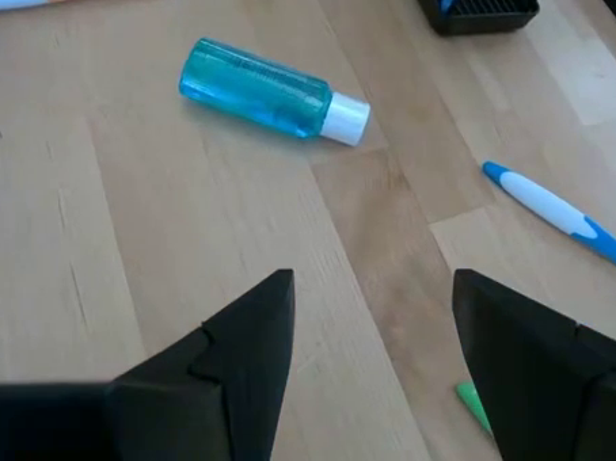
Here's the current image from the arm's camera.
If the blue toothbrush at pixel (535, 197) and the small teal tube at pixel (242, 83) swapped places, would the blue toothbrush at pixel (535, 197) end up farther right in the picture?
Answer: no
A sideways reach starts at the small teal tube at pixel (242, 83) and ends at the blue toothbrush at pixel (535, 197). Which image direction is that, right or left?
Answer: right
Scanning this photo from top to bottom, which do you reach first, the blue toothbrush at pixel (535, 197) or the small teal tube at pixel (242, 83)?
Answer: the small teal tube
